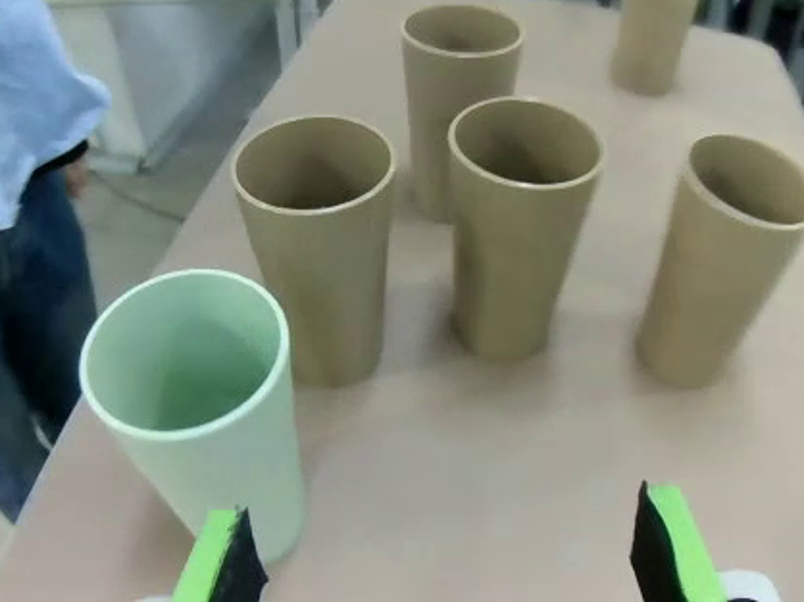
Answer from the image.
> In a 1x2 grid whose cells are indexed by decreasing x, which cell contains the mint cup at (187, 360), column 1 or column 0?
column 1
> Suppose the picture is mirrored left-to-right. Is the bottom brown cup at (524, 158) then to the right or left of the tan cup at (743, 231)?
right
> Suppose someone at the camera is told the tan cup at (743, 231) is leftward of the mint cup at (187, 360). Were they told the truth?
no
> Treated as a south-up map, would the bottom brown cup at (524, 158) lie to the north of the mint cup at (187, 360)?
no
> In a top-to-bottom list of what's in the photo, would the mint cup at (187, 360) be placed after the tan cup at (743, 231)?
yes
